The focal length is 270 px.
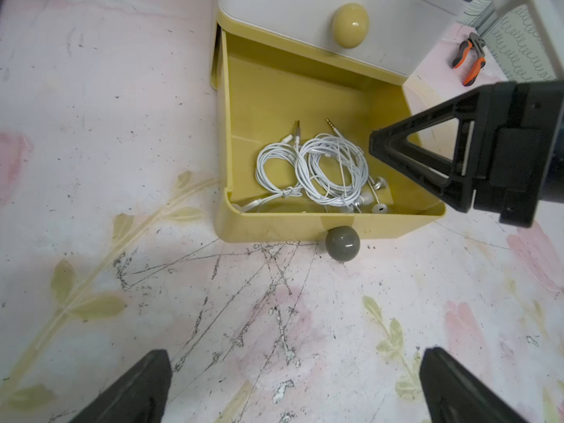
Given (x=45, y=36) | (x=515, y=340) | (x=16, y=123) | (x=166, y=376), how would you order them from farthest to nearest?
(x=515, y=340), (x=45, y=36), (x=16, y=123), (x=166, y=376)

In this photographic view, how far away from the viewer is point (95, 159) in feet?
0.702

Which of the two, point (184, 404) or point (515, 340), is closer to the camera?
point (184, 404)

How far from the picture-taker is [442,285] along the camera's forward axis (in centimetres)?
27.6

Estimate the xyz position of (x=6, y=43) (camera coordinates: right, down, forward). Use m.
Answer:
(-0.221, -0.127, 0.228)

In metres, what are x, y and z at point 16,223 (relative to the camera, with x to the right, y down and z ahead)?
(-0.171, 0.008, 0.182)

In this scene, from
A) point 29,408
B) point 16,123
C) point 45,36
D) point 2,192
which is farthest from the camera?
point 45,36

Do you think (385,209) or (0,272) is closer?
(0,272)

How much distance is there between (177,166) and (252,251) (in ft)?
0.306

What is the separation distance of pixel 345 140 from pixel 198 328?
0.224 meters

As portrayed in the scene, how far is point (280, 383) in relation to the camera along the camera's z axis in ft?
0.630

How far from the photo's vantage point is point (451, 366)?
7.9cm

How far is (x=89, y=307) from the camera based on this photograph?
17.6 centimetres

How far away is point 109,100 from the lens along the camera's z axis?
237mm

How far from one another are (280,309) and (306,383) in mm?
53

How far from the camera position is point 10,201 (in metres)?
0.186

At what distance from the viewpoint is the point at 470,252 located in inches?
12.21

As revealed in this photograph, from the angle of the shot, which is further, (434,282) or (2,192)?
(434,282)

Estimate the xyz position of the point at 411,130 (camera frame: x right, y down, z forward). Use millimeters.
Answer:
(88, -51, 176)

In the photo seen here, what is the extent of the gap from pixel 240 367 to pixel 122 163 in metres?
0.172

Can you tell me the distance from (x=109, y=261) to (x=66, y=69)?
0.538ft

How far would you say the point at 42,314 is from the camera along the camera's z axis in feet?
0.551

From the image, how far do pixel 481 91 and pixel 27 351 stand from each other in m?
0.286
